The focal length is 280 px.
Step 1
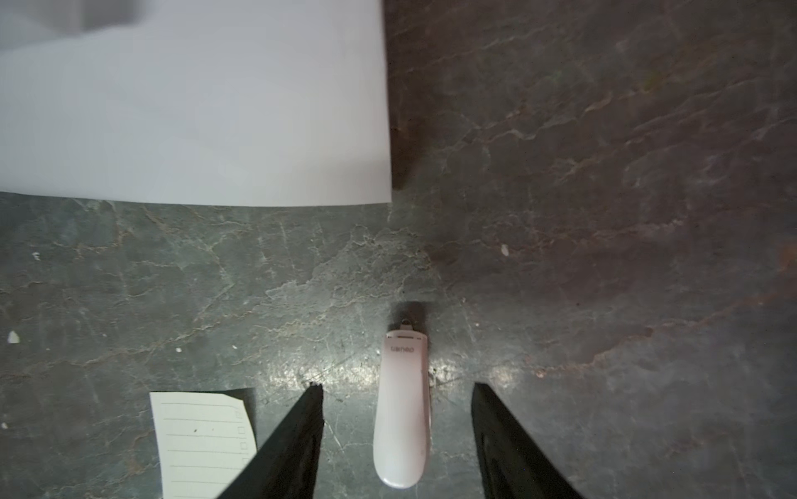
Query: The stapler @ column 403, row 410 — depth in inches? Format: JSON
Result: {"value_in": 5}
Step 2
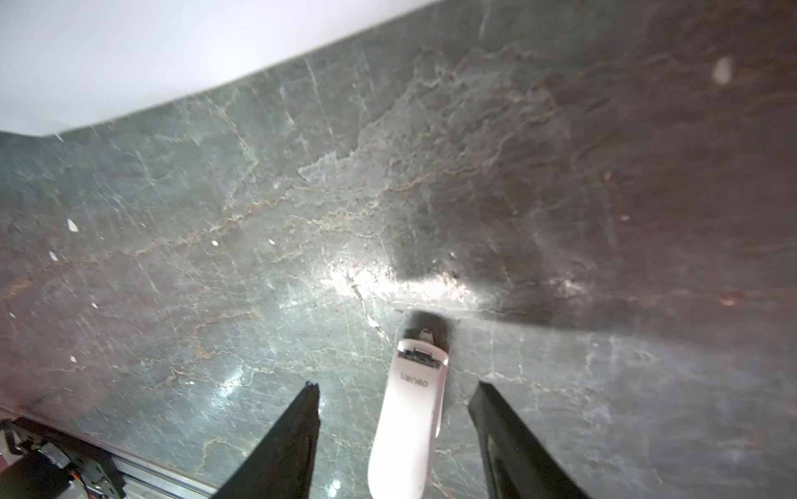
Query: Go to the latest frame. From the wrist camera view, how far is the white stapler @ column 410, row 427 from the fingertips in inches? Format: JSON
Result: {"value_in": 1}
